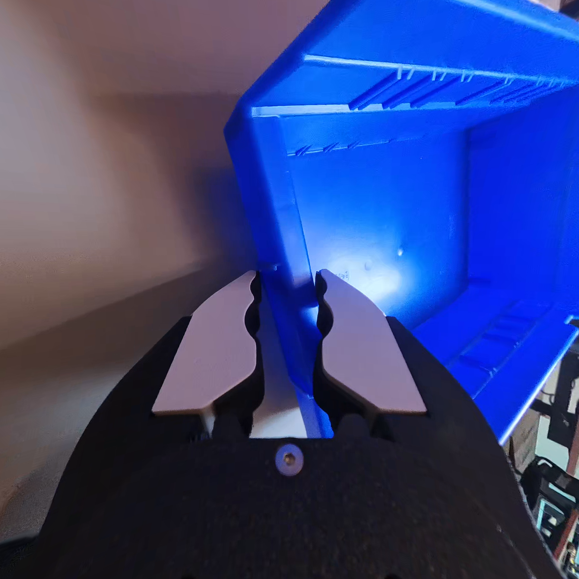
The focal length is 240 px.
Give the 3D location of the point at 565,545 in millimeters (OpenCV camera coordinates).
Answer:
(2161, 2007, 1903)

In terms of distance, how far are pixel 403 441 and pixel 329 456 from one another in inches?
0.75

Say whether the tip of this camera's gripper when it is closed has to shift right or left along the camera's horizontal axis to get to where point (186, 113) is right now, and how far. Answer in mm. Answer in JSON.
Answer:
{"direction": "left", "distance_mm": 52}

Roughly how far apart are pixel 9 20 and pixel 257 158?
103mm

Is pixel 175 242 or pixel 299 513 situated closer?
pixel 299 513

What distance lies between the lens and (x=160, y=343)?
0.268ft

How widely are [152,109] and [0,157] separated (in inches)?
2.45

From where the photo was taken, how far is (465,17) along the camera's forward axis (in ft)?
0.26

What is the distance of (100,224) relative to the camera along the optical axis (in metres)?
0.11

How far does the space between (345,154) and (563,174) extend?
0.22m

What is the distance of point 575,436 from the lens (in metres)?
1.30

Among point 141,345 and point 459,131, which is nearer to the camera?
point 141,345

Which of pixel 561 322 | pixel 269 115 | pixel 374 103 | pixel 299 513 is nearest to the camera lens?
pixel 299 513

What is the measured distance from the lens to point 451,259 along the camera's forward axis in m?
0.28

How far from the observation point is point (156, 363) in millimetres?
75

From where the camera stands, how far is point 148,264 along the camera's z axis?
126 mm

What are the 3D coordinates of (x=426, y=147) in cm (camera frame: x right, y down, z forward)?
(12.5, -13.0, 22.2)

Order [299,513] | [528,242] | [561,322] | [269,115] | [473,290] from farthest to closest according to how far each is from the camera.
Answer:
[473,290] → [528,242] → [561,322] → [269,115] → [299,513]

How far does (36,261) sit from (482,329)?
0.34m

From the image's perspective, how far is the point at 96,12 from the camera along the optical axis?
0.10 metres

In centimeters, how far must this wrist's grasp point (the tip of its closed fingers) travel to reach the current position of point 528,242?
27.9

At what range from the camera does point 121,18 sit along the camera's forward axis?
105 mm

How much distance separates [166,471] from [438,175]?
0.977ft

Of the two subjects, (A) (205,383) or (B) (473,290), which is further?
(B) (473,290)

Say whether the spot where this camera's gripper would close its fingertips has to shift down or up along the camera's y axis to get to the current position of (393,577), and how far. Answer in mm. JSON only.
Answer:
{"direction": "down", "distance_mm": 52}

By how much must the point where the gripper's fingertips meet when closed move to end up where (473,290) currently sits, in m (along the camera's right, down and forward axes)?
(0.235, 0.010, 0.167)

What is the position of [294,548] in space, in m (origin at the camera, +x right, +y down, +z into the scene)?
(0.001, 0.042, 0.039)
